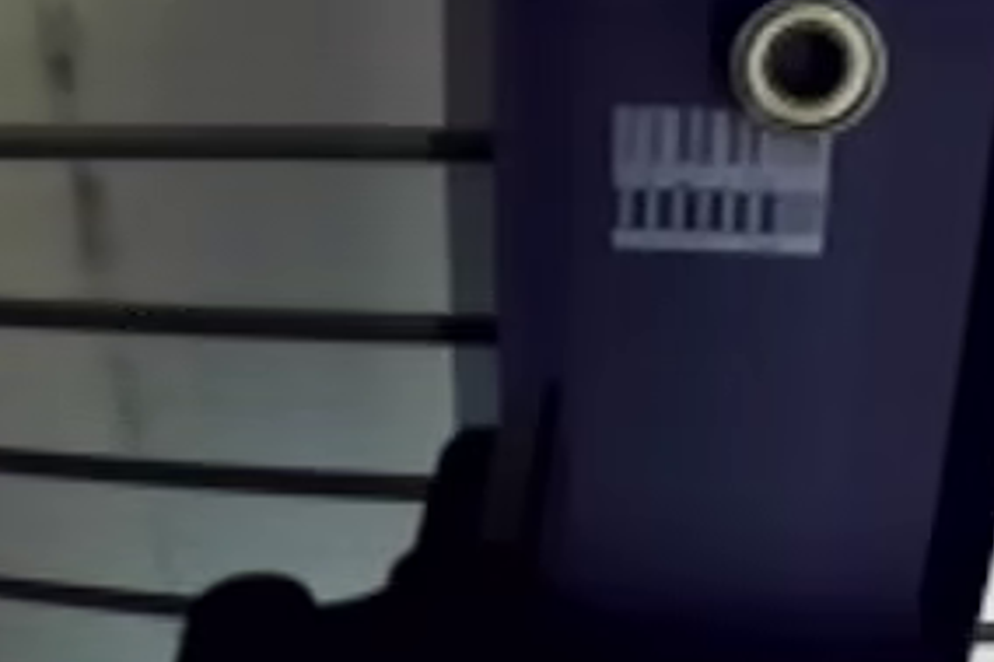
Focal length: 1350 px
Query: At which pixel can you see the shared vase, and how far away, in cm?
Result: Not in this picture
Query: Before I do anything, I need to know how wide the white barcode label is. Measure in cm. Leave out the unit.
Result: 3.5
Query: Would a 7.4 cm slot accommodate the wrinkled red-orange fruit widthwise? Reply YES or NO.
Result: Not in frame
